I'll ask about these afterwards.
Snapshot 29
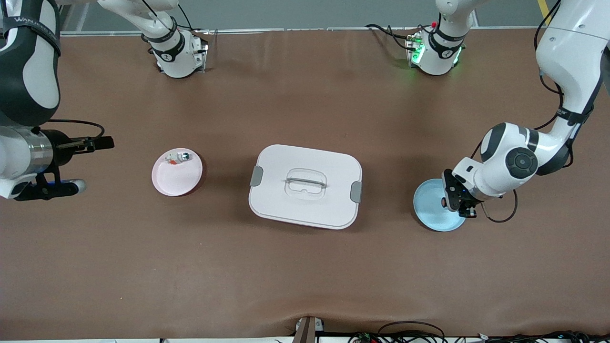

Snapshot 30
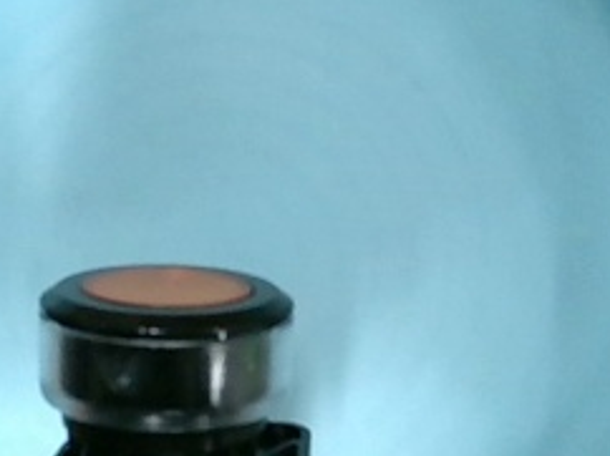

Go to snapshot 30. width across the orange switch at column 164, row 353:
3 cm
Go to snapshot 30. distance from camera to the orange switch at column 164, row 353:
12 cm
